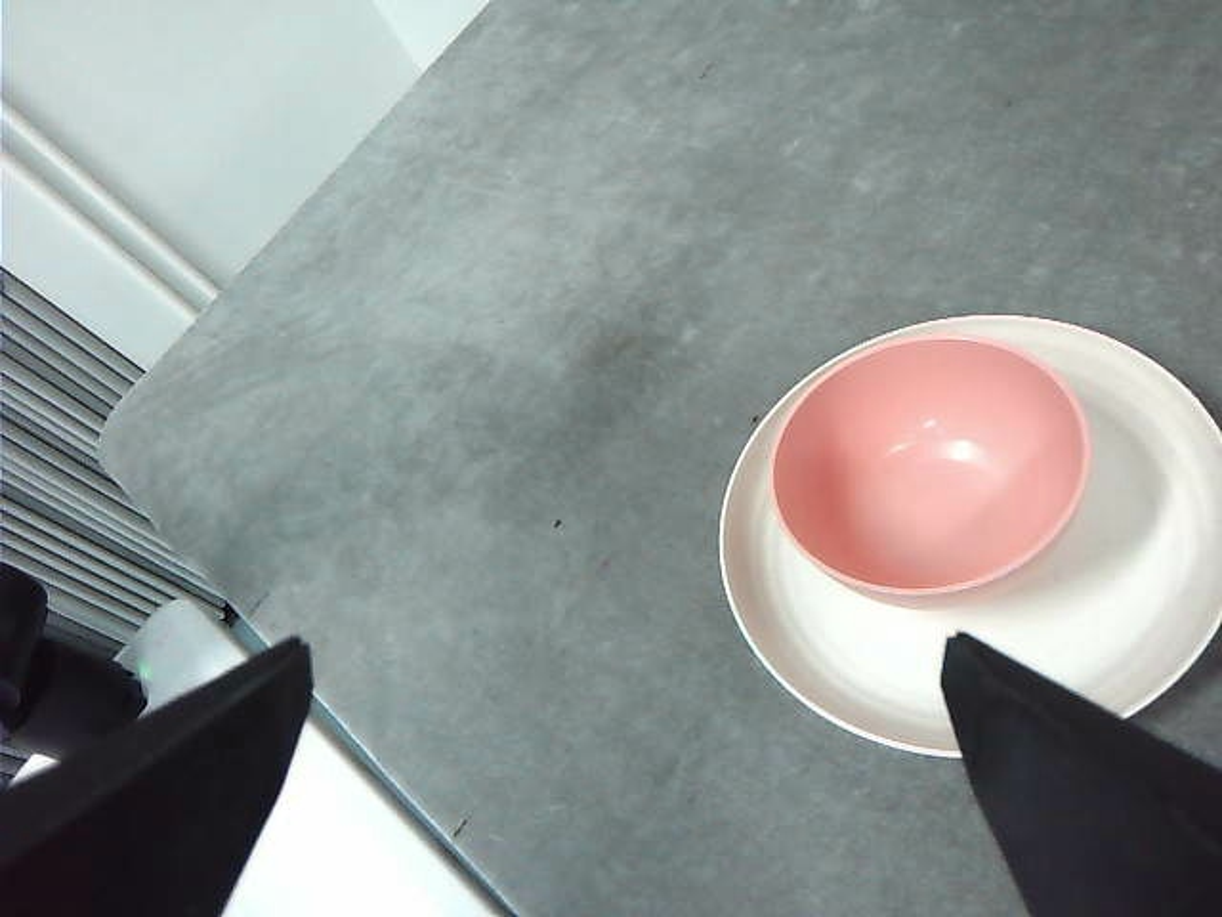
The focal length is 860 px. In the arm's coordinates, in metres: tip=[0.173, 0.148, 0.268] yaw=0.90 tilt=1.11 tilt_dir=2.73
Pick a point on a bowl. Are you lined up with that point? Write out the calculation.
Bowl: pixel (930, 463)
Going straight down, the gripper lands: below the picture
Gap right in the picture ≈ 0.038 m
Gap up in the picture ≈ 0.191 m
Picture right, in the arm's axes = (cos(yaw), sin(yaw)) = (cos(0.90), sin(0.90)) = (0.622, 0.783)
Picture up, in the arm's axes = (-sin(yaw), cos(yaw)) = (-0.783, 0.622)
Move = gap right × picture right + gap up × picture up = 0.038 × (0.622, 0.783) + 0.191 × (-0.783, 0.622) = (-0.126, 0.149) m
New position = tip + move = (0.173, 0.148) + (-0.126, 0.149) = (0.047, 0.297) m
Length of the move = √((-0.126)² + 0.149²) = 0.195 m
Lined up (within 0.02 m)? 0.195 ≥ 0.02, so no
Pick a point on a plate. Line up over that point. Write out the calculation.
Plate: pixel (1114, 610)
Going straight down, the gripper lands: below the picture
Gap right in the picture ≈ 0.086 m
Gap up in the picture ≈ 0.107 m
Picture right, in the arm's axes = (cos(yaw), sin(yaw)) = (cos(0.90), sin(0.90)) = (0.622, 0.783)
Picture up, in the arm's axes = (-sin(yaw), cos(yaw)) = (-0.783, 0.622)
Move = gap right × picture right + gap up × picture up = 0.086 × (0.622, 0.783) + 0.107 × (-0.783, 0.622) = (-0.030, 0.134) m
New position = tip + move = (0.173, 0.148) + (-0.030, 0.134) = (0.143, 0.282) m
Length of the move = √((-0.030)² + 0.134²) = 0.137 m
Lined up before moving (within 0.02 m)? 0.137 ≥ 0.02, so no
